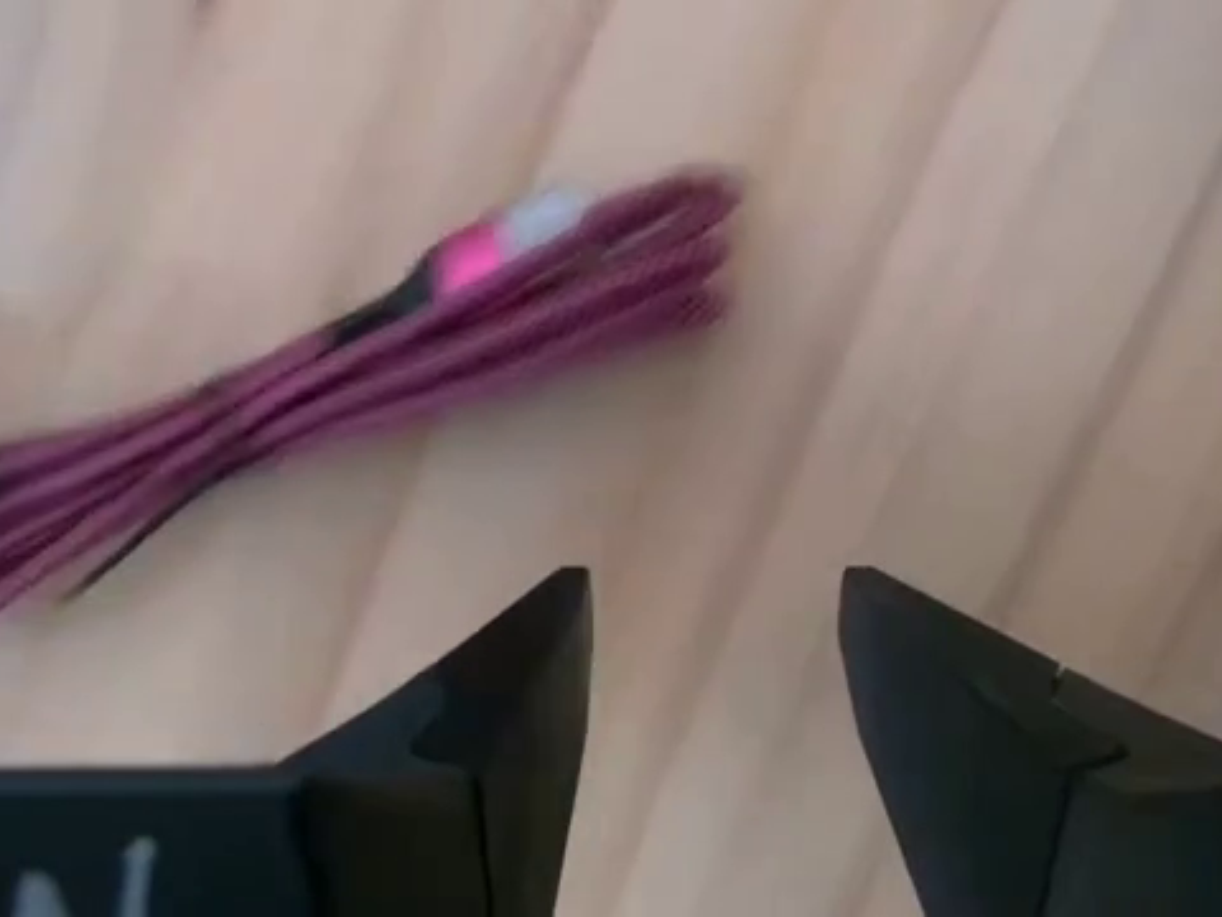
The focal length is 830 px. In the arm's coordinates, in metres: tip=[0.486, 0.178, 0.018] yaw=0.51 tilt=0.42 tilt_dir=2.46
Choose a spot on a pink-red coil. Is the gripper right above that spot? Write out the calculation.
Pink-red coil: pixel (311, 406)
Going straight down, the gripper lands at: (733, 595)
Gap right in the image ≈ -0.061 m
Gap up in the image ≈ 0.028 m
Image right, in the arm's axes = (cos(yaw), sin(yaw)) = (cos(0.51), sin(0.51)) = (0.873, 0.488)
Image up, in the arm's axes = (-sin(yaw), cos(yaw)) = (-0.488, 0.873)
Move = gap right * image right + gap up * image up = -0.061 * (0.873, 0.488) + 0.028 * (-0.488, 0.873) = (-0.067, -0.005) m
New position = tip + move = (0.486, 0.178) + (-0.067, -0.005) = (0.419, 0.173) m
Length of the move = sqrt((-0.067)^2 + (-0.005)^2) = 0.067 m
Lined up (within 0.02 m)? 0.067 >= 0.02, so no
